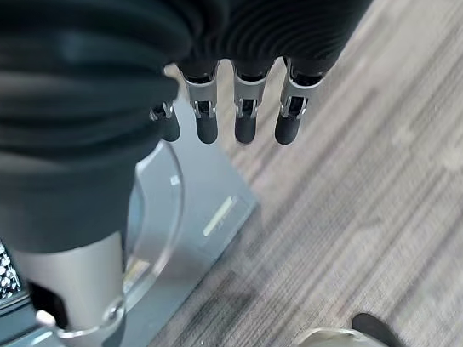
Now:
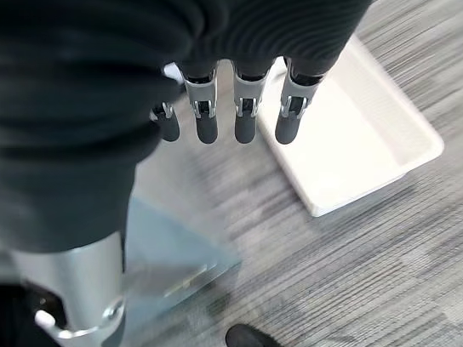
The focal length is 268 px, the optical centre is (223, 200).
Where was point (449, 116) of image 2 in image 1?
[374, 30]
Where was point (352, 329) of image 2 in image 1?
[376, 212]
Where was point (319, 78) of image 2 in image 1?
on the gripper
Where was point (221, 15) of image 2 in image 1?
on the gripper
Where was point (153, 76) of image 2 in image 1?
on the gripper
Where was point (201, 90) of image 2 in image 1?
on the gripper
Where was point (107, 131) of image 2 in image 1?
on the gripper
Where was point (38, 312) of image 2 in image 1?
on the gripper
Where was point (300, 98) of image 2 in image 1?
on the gripper
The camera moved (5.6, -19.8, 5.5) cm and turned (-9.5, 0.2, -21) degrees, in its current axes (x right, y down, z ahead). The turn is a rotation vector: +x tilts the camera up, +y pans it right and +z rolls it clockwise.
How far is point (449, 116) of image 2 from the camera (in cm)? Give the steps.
Match in image 1: (374, 30)
Lens distortion: small
Corrected for the turn = (374, 30) rotated by (9.5, -0.2, 21) degrees = (454, 38)
Parallax in y = 38 - 116 = -78 px
Pixels from centre = 38 - 200 = -162 px
Depth = (focal length * move down - pixels from centre * move ahead) / parallax = (268 * (-19.8) - (-162) * 5.5) / (-78) = (-5306.4 - (-891)) / (-78) = -4415.4 / (-78) = 56.6 cm
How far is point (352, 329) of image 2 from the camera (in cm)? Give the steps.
Match in image 1: (376, 212)
Lens distortion: small
Corrected for the turn = (376, 212) rotated by (9.5, -0.2, 21) degrees = (367, 222)
Parallax in y = 222 - 329 = -107 px
Pixels from centre = 222 - 200 = 22 px
Depth = (focal length * move down - pixels from centre * move ahead) / parallax = (268 * (-19.8) - 22 * 5.5) / (-107) = (-5306.4 - 121) / (-107) = -5427.4 / (-107) = 50.7 cm
